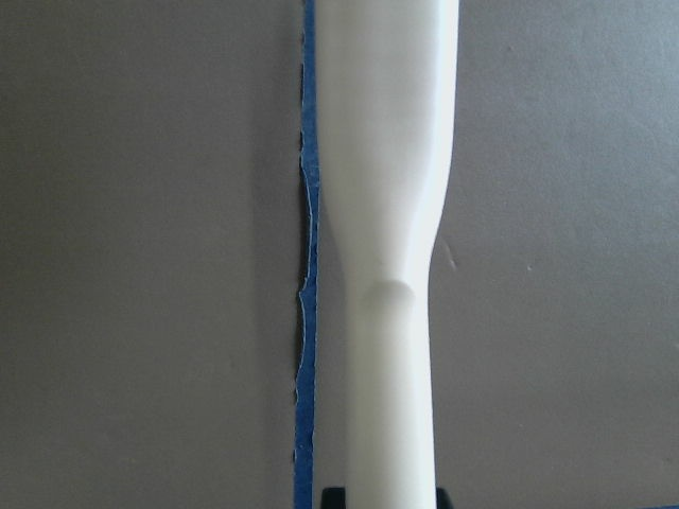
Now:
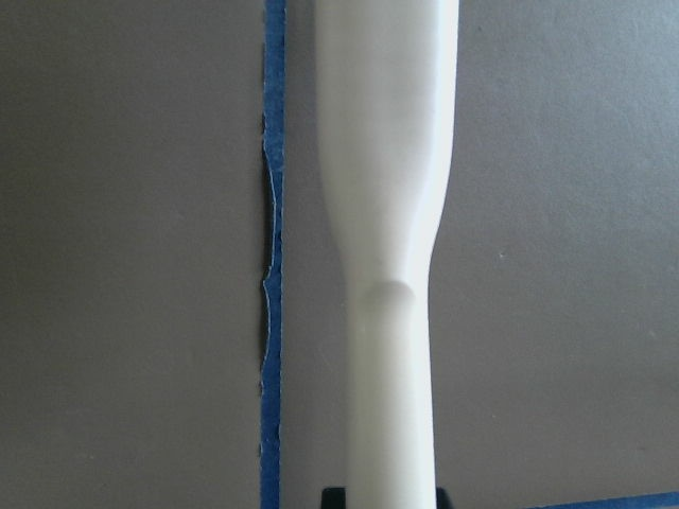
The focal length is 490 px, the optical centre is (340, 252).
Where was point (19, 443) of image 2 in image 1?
[65, 447]
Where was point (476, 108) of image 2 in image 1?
[506, 125]
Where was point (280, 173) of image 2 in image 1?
[316, 188]
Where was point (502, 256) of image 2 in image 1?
[530, 268]
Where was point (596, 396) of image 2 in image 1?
[622, 406]
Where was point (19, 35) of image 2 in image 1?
[72, 58]
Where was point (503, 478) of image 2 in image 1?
[530, 487]
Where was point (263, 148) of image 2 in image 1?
[301, 165]
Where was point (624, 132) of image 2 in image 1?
[650, 148]
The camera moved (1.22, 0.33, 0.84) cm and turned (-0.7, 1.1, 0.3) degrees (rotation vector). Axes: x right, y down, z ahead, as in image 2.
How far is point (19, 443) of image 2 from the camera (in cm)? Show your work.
In image 1: (65, 447)
Lens distortion: small
With the camera's turn undone = (65, 447) rotated by (0.7, -1.1, -0.3) degrees = (55, 444)
Parallax in x = 55 − 19 = 36 px
Pixels from centre = 55 − 340 = -285 px
Depth = (focal length × move right − pixels from centre × move ahead) / parallax = (490 × 1.22 − (-285) × 0.84) / 36 = (597.8 − (-239.4)) / 36 = 837.2 / 36 = 23.3 cm
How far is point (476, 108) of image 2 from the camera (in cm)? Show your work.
In image 1: (506, 125)
Lens distortion: small
With the camera's turn undone = (506, 125) rotated by (0.7, -1.1, -0.3) degrees = (495, 119)
Parallax in x = 495 − 476 = 19 px
Pixels from centre = 495 − 340 = 155 px
Depth = (focal length × move right − pixels from centre × move ahead) / parallax = (490 × 1.22 − 155 × 0.84) / 19 = (597.8 − 130.2) / 19 = 467.6 / 19 = 24.6 cm
